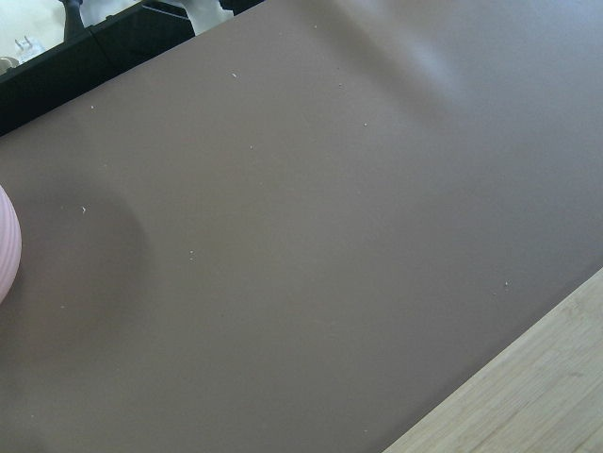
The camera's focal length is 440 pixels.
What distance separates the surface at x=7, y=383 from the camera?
~0.385 metres
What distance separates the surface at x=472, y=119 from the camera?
~0.468 metres
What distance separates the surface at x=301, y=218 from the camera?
~0.433 metres
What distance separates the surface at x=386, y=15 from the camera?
~0.520 metres
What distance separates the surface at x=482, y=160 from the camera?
~0.451 metres
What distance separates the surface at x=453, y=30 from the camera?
~0.510 metres
